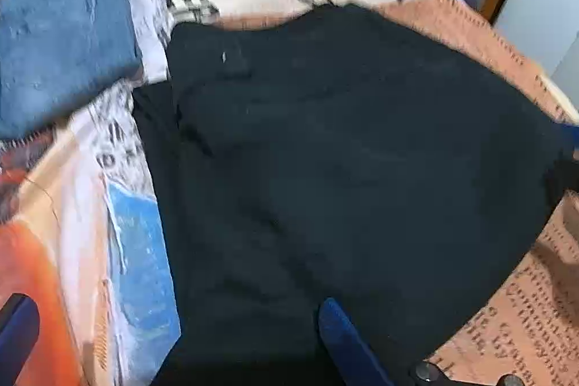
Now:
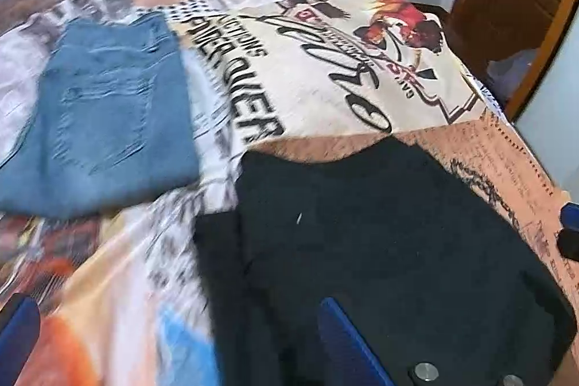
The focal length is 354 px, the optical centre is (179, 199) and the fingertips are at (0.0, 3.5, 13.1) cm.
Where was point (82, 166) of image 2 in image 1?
[33, 84]
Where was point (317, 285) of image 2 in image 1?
[251, 121]
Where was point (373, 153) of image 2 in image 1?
[309, 17]
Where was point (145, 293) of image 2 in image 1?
[93, 175]
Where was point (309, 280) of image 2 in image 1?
[242, 116]
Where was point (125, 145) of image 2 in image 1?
[71, 59]
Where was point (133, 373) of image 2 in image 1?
[84, 249]
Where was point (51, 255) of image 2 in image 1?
[10, 169]
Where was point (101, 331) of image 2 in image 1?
[55, 222]
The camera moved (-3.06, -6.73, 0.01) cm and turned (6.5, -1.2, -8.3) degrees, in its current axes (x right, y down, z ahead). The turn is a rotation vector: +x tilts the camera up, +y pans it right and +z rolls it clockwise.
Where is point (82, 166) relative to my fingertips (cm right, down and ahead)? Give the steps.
In image 1: (33, 84)
Lens distortion: too large to triangulate
Depth ≈ 34.6 cm
Right of the camera ≈ -9.7 cm
Down from the camera ≈ -3.3 cm
From the fingertips = (right, down, depth) − fingertips = (-9.7, -3.3, 34.6) − (0.0, 3.5, 13.1) = (-9.7, -6.8, 21.5) cm
Between the fingers? no
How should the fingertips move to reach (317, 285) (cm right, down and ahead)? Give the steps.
In image 1: (251, 121)
Lens distortion: too large to triangulate
Depth ≈ 18.7 cm
Right of the camera ≈ 7.9 cm
Down from the camera ≈ 4.9 cm
From the fingertips = (right, down, depth) − fingertips = (7.9, 4.9, 18.7) − (0.0, 3.5, 13.1) = (7.9, 1.4, 5.6) cm
Between the fingers? no
